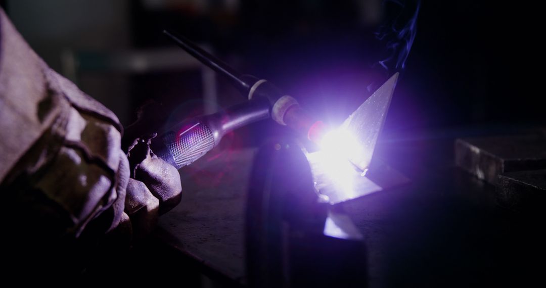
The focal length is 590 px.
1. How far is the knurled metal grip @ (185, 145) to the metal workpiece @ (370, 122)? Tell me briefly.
Close to 18.8 cm.
